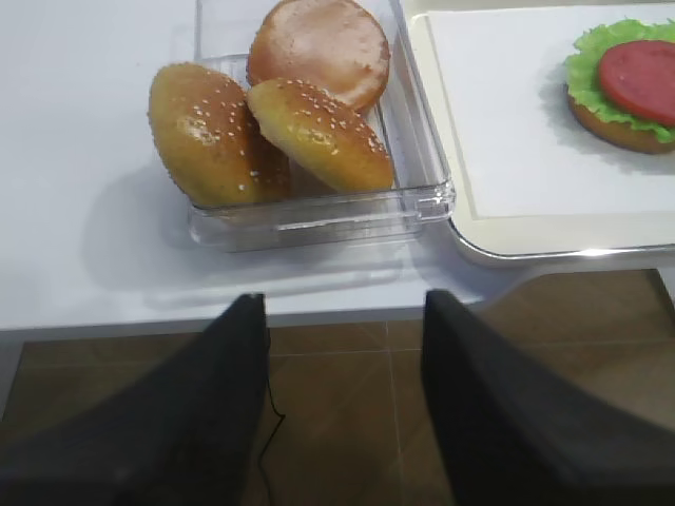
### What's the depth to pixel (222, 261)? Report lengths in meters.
0.288 meters

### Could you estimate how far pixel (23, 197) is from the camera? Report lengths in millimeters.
315 millimeters

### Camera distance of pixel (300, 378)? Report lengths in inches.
41.8 inches

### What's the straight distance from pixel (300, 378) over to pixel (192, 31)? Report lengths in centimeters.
80.6 centimeters

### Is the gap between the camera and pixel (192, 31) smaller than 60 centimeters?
Yes

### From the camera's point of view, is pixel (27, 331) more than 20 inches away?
No

